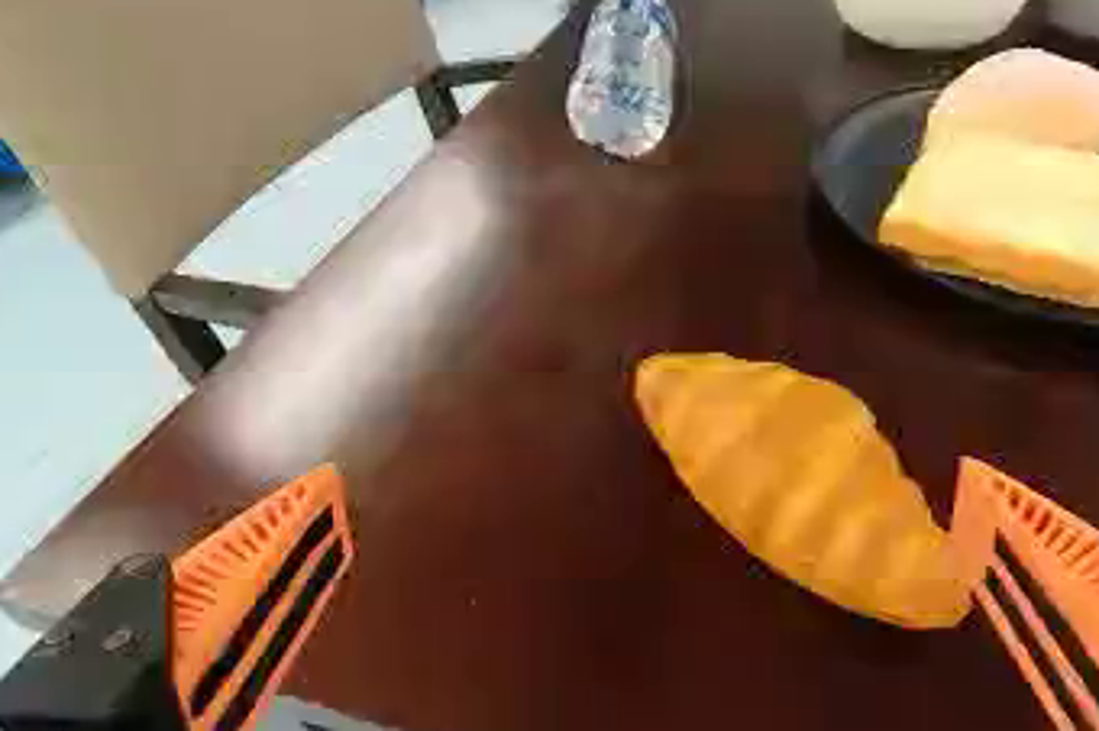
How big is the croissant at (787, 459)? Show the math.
True size ≈ 13.0 cm
Endpoints: (675, 356), (959, 619)
Size in pixels = sqrt((959 - 675)^2 + (619 - 356)^2) = 387 px
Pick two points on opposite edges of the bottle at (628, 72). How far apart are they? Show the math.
True size ≈ 6.2 cm
Endpoints: (576, 72), (673, 72)
Size in pixels = 673 - 576 = 97 px
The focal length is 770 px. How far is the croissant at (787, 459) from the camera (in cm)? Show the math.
Depth = focal length * true size / size in pixels = 770 * 13.0 / 387 = 25.9 cm
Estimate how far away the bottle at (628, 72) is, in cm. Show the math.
Depth = focal length * true size / size in pixels = 770 * 6.2 / 97 = 49.2 cm
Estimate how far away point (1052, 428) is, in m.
0.31
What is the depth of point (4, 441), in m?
1.28
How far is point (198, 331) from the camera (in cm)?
69.5
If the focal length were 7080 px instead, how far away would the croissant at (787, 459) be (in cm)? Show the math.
Depth = focal length * true size / size in pixels = 7080 * 13.0 / 387 = 237.8 cm
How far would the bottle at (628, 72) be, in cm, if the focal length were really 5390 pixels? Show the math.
Depth = focal length * true size / size in pixels = 5390 * 6.2 / 97 = 344.5 cm
